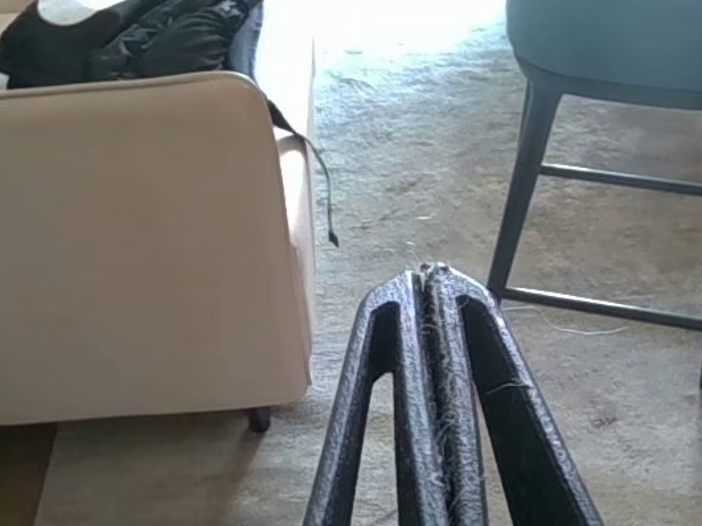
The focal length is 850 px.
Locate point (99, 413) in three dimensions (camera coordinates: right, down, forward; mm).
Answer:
(-360, 217, 1205)

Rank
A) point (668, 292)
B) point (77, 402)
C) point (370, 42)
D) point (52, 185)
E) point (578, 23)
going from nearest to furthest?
point (52, 185) → point (578, 23) → point (77, 402) → point (668, 292) → point (370, 42)

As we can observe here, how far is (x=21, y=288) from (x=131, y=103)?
11.98 inches

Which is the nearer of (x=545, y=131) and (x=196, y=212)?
(x=196, y=212)

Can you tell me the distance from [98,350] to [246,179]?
348mm

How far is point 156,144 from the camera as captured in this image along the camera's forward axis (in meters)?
0.896

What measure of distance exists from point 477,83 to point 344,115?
327 mm

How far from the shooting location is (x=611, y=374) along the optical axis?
4.536 feet

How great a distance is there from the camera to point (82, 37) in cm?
125.2

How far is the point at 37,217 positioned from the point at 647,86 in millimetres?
730

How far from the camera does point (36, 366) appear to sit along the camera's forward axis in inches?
44.39

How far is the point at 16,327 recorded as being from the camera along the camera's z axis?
3.521 feet

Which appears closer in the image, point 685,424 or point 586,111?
point 685,424

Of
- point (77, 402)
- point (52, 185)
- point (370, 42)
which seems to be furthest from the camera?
point (370, 42)

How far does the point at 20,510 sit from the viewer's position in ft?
4.173

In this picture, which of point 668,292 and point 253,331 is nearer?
point 253,331

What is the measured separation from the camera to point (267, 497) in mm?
1255

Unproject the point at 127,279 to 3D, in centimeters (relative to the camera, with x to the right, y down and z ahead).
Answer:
(-26.9, 2.2, 102.4)

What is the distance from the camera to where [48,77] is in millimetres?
1255

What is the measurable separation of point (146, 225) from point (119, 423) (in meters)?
0.522

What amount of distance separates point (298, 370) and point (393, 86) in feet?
3.421

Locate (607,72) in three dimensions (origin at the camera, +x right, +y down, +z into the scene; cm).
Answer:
(30.9, -22.8, 104.6)

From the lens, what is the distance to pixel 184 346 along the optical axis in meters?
1.111
